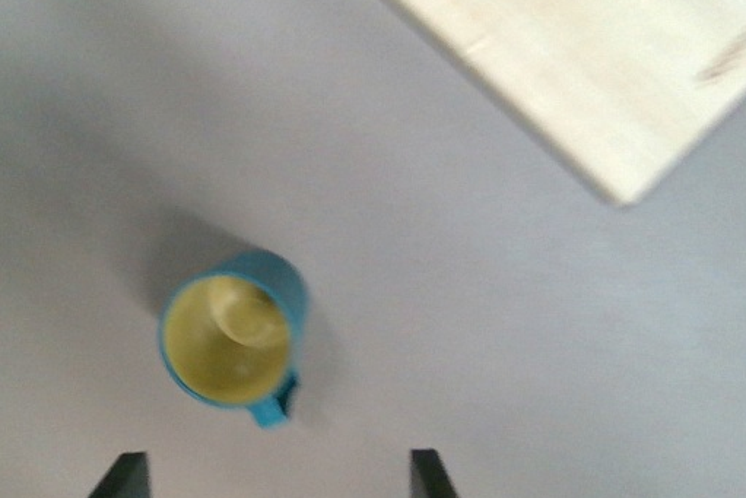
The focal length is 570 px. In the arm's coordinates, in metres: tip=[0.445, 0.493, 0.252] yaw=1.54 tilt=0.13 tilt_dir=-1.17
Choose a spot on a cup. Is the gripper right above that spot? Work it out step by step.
Cup: pixel (232, 322)
Spot straight below the gripper: (340, 286)
Offset right in the image ≈ -0.076 m
Offset up in the image ≈ -0.024 m
Image right, in the arm's axes = (cos(yaw), sin(yaw)) = (cos(1.54), sin(1.54)) = (0.031, 1.000)
Image up, in the arm's axes = (-sin(yaw), cos(yaw)) = (-1.000, 0.031)
Move = offset right × image right + offset up × image up = -0.076 × (0.031, 1.000) + (-0.024) × (-1.000, 0.031) = (0.022, -0.077) m
New position = tip + move = (0.445, 0.493) + (0.022, -0.077) = (0.467, 0.416) m
Distance to move = √(0.022² + (-0.077)²) = 0.080 m
Lined up (within 0.02 m)? 0.080 ≥ 0.02, so no
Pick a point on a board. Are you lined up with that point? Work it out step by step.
Board: pixel (622, 27)
Spot straight below the gripper: (340, 286)
Offset right in the image ≈ 0.176 m
Offset up in the image ≈ 0.169 m
Image right, in the arm's axes = (cos(yaw), sin(yaw)) = (cos(1.54), sin(1.54)) = (0.031, 1.000)
Image up, in the arm's axes = (-sin(yaw), cos(yaw)) = (-1.000, 0.031)
Move = offset right × image right + offset up × image up = 0.176 × (0.031, 1.000) + 0.169 × (-1.000, 0.031) = (-0.164, 0.181) m
New position = tip + move = (0.445, 0.493) + (-0.164, 0.181) = (0.281, 0.674) m
Distance to move = √((-0.164)² + 0.181²) = 0.244 m
Lined up (within 0.02 m)? 0.244 ≥ 0.02, so no
